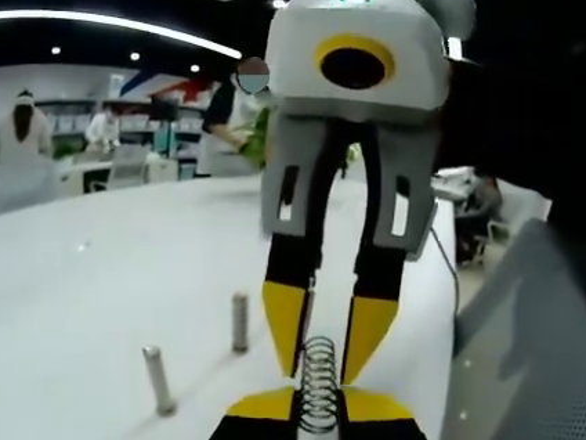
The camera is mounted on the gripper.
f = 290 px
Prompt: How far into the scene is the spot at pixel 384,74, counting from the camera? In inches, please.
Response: 3.7

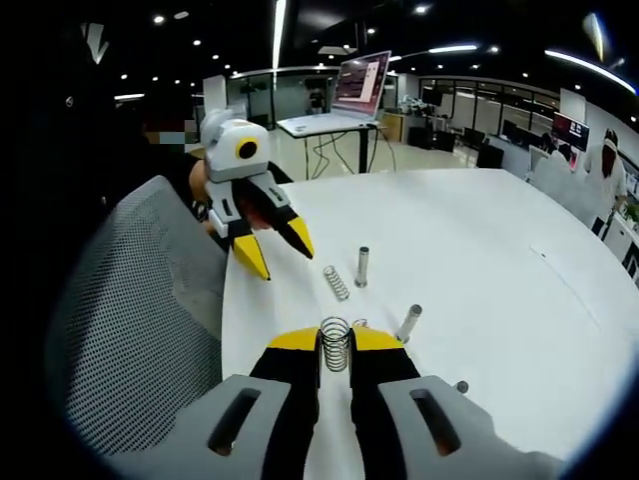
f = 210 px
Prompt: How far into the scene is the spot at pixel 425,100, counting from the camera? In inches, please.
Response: 159.0

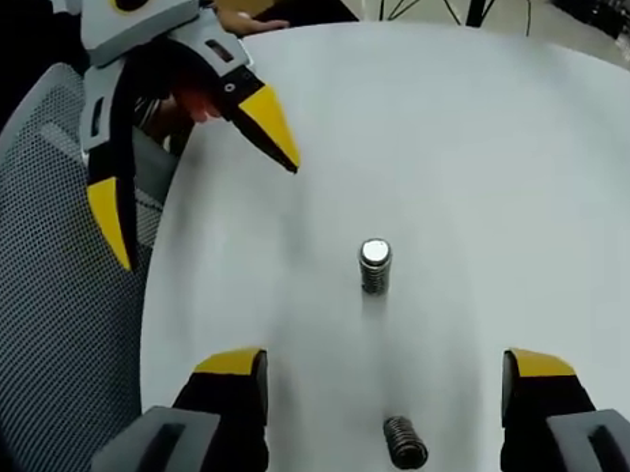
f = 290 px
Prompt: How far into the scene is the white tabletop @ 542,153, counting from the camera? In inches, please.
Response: 7.7

